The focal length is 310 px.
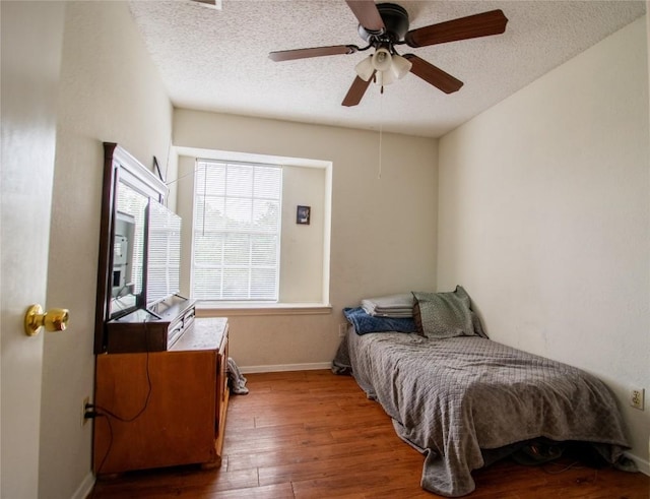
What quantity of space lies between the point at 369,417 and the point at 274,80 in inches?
108

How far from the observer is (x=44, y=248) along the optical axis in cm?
75

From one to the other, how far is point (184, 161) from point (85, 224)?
2087 mm

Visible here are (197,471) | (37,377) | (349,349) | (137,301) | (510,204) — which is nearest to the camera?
(37,377)

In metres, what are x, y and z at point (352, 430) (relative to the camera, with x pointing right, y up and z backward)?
(0.19, -1.25, -2.14)

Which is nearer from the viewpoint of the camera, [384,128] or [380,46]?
[380,46]

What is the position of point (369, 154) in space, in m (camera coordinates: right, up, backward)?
(0.50, 1.06, -3.49)

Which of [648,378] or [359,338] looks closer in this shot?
[648,378]

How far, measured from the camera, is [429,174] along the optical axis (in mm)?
3664

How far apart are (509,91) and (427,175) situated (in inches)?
46.7

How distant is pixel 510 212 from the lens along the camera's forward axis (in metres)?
2.66

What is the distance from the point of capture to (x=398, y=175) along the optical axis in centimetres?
357

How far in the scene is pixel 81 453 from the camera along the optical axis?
1483 mm

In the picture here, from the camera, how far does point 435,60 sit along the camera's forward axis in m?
2.24

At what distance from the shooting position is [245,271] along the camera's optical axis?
348 cm

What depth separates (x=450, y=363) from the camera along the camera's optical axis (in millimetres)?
2090

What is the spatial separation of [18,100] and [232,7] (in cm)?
161

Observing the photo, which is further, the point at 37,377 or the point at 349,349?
the point at 349,349

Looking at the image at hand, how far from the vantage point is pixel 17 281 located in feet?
2.08

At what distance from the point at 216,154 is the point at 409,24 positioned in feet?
7.21

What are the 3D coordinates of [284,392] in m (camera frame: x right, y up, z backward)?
(-0.35, -1.25, -2.71)

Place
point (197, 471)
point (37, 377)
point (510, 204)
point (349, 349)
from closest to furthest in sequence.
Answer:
1. point (37, 377)
2. point (197, 471)
3. point (510, 204)
4. point (349, 349)

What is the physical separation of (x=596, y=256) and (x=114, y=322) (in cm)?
288
